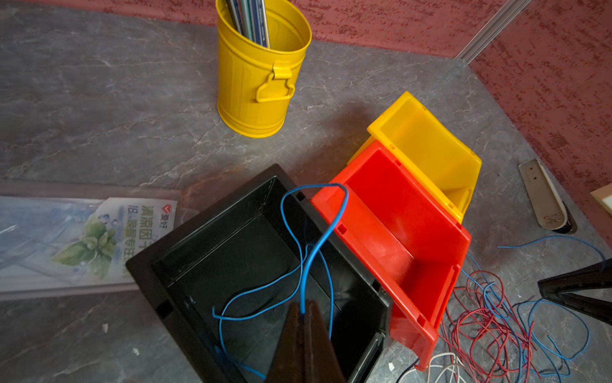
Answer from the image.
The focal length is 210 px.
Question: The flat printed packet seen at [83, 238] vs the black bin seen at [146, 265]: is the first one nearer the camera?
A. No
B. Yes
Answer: A

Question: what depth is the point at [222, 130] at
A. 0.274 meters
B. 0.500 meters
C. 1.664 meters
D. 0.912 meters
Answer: A

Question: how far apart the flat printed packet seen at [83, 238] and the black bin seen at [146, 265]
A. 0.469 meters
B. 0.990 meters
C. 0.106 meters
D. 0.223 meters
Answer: C

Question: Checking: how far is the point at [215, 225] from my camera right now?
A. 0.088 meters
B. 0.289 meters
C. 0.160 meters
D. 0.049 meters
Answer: C

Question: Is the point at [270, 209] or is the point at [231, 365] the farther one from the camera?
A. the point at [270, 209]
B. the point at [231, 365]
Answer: A

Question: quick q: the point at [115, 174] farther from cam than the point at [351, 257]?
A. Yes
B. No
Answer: A

